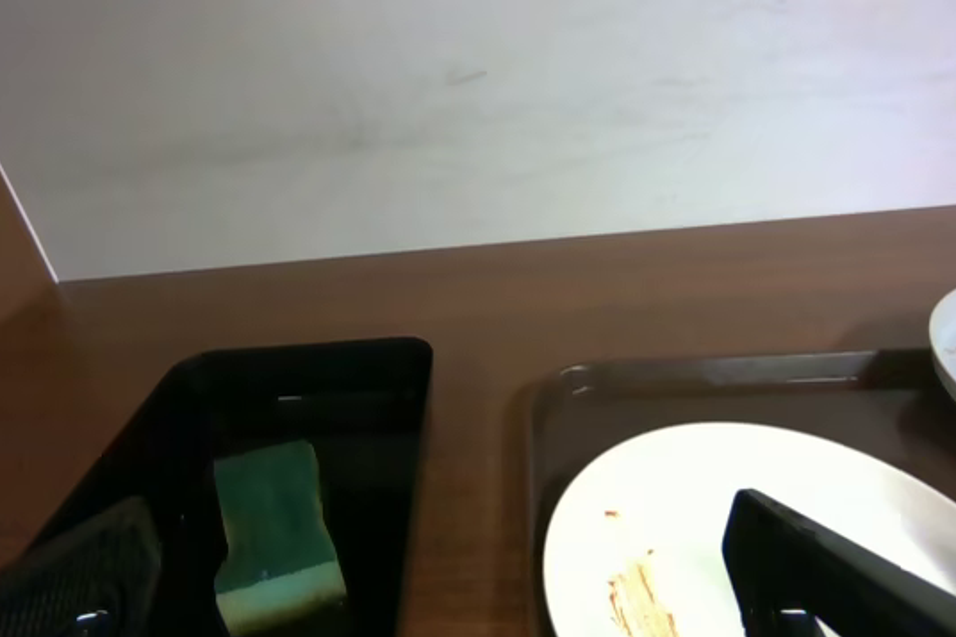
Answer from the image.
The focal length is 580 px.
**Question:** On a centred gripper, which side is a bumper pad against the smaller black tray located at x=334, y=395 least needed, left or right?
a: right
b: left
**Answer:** a

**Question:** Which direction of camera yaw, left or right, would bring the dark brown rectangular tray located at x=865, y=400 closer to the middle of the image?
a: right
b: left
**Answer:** a

